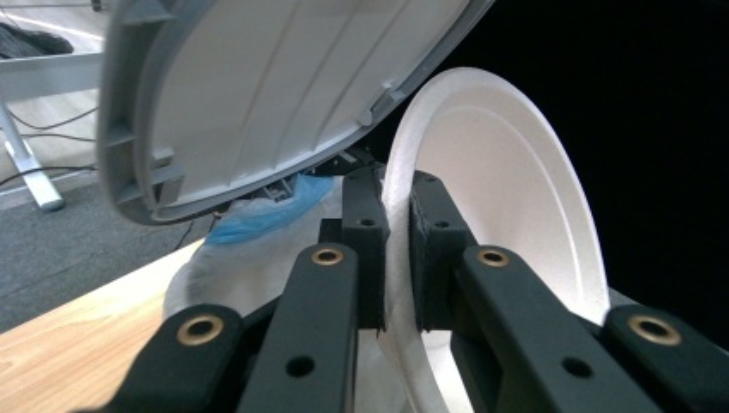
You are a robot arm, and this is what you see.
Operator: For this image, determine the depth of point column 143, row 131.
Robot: I'd estimate 11.0 cm.
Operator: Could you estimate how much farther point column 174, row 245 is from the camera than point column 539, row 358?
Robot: I'd say 126.5 cm.
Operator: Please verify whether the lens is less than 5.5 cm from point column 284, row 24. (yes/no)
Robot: No.
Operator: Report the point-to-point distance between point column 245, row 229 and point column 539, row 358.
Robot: Straight line: 18.9 cm.
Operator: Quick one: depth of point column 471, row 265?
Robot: Approximately 7.3 cm.
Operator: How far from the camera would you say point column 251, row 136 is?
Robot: Maybe 18.2 cm.
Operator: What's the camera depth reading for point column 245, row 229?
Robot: I'd estimate 21.5 cm.
